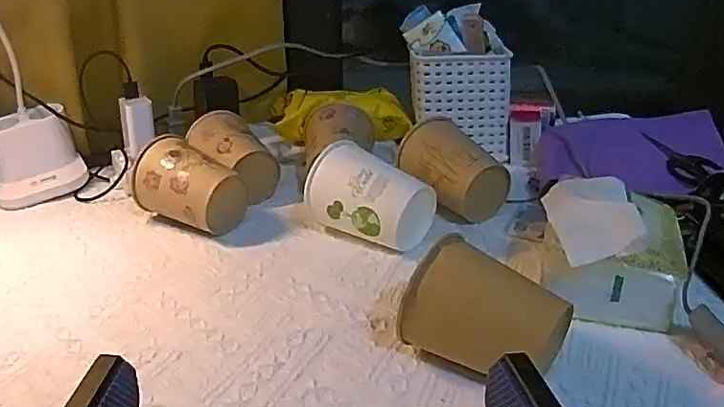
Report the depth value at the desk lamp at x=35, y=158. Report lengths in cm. 58.3 cm
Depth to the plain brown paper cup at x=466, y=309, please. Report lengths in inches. 11.6 in
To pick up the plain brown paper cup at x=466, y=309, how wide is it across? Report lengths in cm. 5.9 cm
